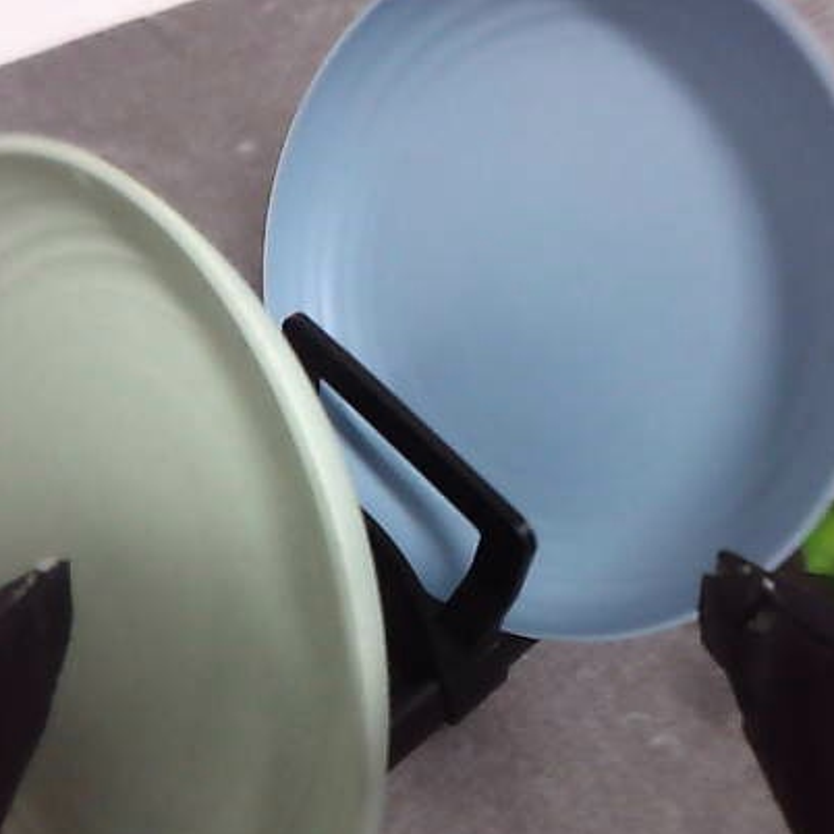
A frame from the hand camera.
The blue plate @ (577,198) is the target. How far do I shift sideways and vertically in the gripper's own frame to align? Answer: Right: 2.1 inches, up: 1.2 inches.
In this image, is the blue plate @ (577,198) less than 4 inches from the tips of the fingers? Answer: No.
